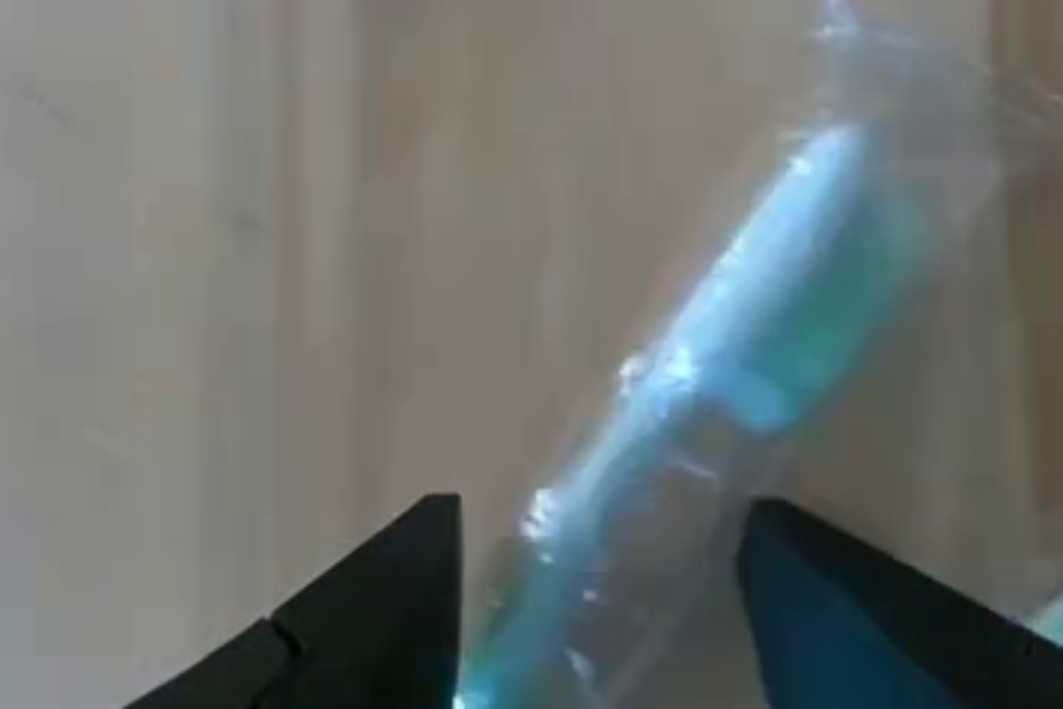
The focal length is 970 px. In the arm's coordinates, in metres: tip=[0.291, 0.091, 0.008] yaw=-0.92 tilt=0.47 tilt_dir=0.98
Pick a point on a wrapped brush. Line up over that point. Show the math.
Wrapped brush: at (707, 454)
Going straight down, the gripper lands at: (607, 557)
Offset right in the picture ≈ 0.011 m
Offset up in the picture ≈ 0.012 m
Picture right, in the arm's axes = (cos(yaw), sin(yaw)) = (cos(-0.92), sin(-0.92)) = (0.606, -0.796)
Picture up, in the arm's axes = (-sin(yaw), cos(yaw)) = (0.796, 0.606)
Move = offset right × picture right + offset up × picture up = 0.011 × (0.606, -0.796) + 0.012 × (0.796, 0.606) = (0.016, -0.001) m
New position = tip + move = (0.291, 0.091) + (0.016, -0.001) = (0.307, 0.090) m
Distance to move = √(0.016² + (-0.001)²) = 0.016 m
Lined up before the move (within 0.02 m)? 0.016 < 0.02, so yes
